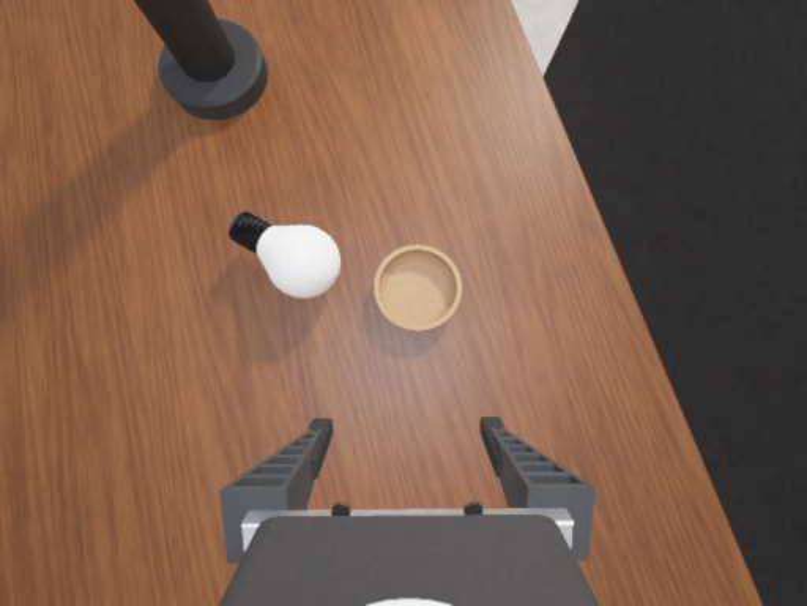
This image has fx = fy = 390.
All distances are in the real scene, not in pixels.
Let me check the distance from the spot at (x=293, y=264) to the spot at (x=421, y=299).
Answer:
10.3 cm
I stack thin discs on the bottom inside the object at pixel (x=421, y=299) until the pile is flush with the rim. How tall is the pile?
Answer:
1.3 cm
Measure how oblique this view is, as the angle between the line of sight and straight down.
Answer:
12 degrees
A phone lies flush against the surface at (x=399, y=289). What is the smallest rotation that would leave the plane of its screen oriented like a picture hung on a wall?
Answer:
90 degrees
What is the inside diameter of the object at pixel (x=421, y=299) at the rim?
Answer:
6.0 cm
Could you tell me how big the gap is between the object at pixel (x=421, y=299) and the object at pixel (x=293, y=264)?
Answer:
2.8 cm
